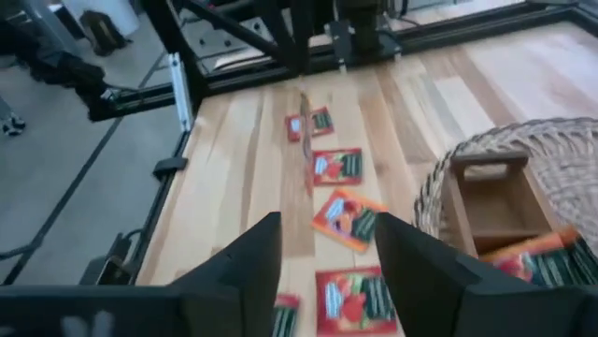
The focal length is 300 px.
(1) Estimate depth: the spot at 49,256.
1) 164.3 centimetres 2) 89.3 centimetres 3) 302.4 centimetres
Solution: 1)
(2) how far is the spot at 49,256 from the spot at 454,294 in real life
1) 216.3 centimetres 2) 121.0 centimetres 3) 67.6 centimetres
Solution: 1)
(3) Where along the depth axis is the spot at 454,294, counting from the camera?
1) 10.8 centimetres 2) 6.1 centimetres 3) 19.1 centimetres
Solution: 2)
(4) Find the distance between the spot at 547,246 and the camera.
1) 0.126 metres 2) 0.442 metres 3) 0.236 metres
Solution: 3)
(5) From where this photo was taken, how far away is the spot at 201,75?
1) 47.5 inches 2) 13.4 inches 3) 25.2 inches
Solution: 3)
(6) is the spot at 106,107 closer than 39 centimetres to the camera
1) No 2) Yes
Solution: 1)
